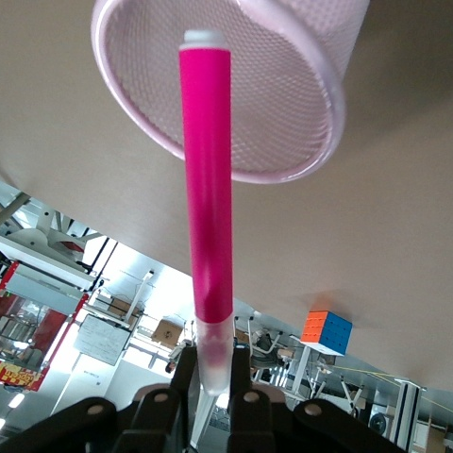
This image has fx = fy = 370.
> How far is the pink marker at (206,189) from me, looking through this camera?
10.6 cm
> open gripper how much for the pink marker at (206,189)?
1.3 cm
